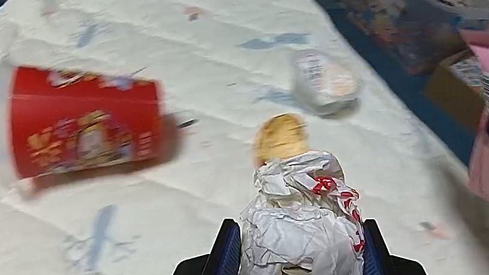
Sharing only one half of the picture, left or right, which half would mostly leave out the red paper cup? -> right
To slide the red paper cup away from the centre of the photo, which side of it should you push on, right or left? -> right
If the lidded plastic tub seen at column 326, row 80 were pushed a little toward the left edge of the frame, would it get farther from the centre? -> no
